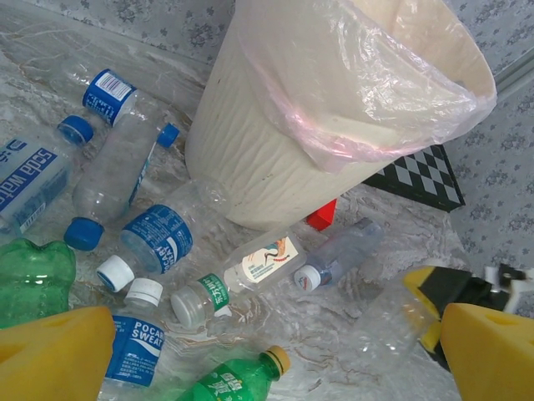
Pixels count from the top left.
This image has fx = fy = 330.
At a constant speed, which of the green bottle seen at (37, 275) or the white cap seen at (306, 277) would the camera reach sooner if heading straight for it?
the green bottle

A laser rangefinder at the camera fires one pulse that strikes both the white cap seen at (306, 277) and the green bottle seen at (37, 275). Does the reflection off the white cap seen at (306, 277) come back earlier?
no

When passing the white cap seen at (306, 277) over to the green bottle seen at (37, 275), does the object travel leftward in the photo?
yes

Which edge should a side-to-side scan start from, left or right, if the white cap seen at (306, 277) is meant to come ahead of the green bottle seen at (37, 275)?
right

